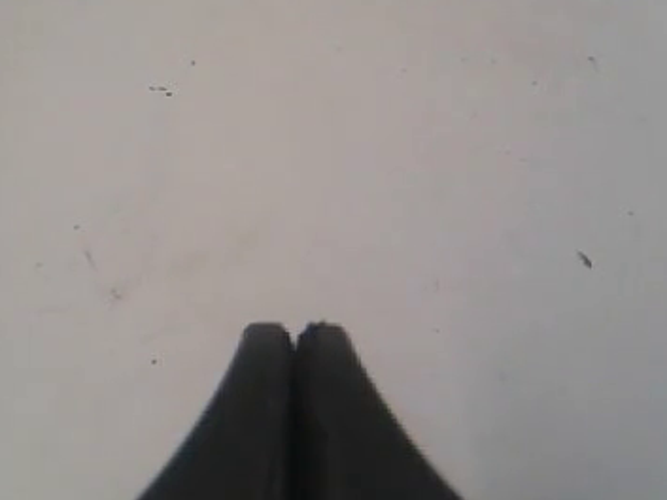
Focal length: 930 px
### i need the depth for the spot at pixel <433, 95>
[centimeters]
Estimated at 29.0cm.

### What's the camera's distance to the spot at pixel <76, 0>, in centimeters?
Looks like 33.1cm.

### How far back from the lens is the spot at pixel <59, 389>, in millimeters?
Depth: 239mm.

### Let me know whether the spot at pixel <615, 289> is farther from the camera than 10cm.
Yes

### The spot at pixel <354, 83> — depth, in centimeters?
29.5cm from the camera.

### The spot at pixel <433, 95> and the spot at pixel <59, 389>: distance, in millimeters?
About 141mm, straight-line.

